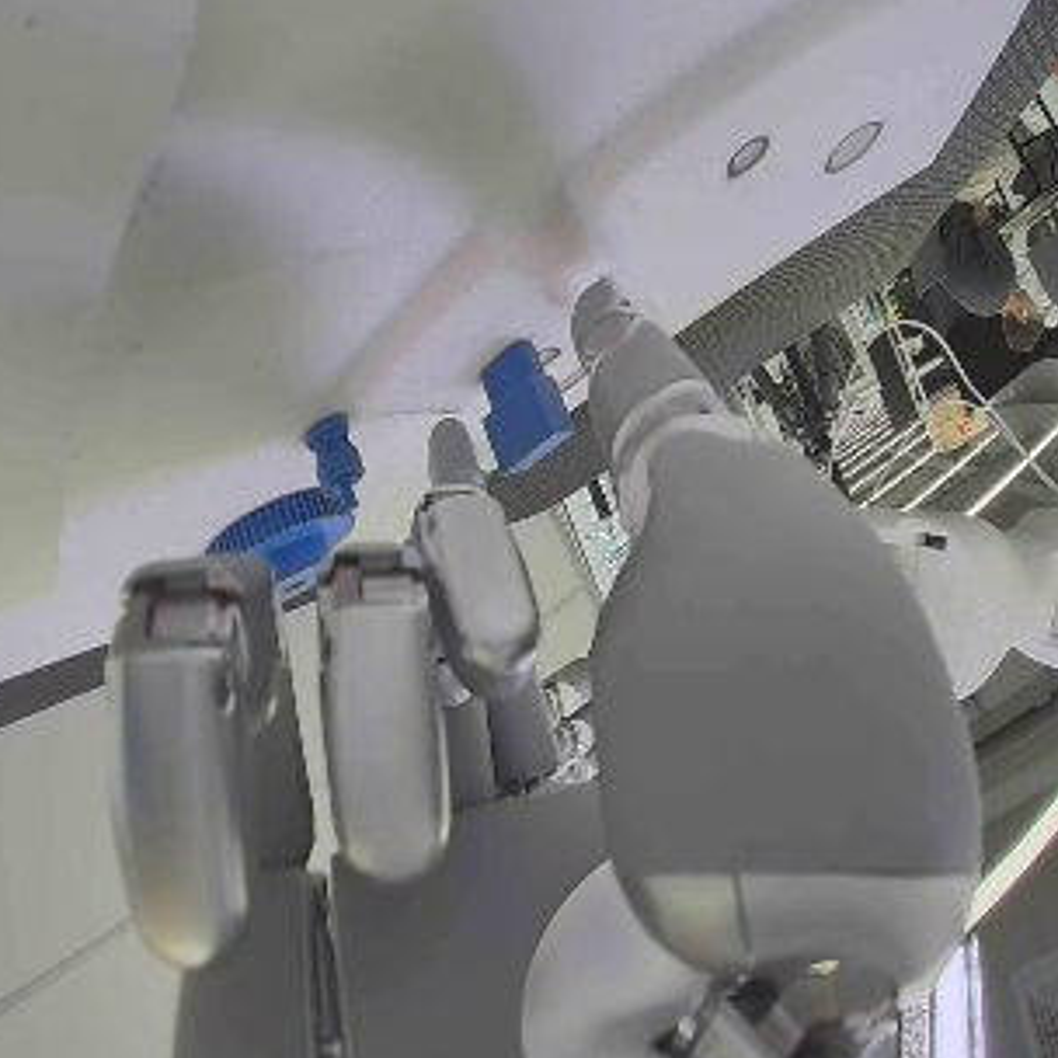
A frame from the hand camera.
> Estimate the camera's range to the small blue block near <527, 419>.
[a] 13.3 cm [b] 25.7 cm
[a] 13.3 cm
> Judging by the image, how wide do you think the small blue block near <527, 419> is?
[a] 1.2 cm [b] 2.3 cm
[b] 2.3 cm
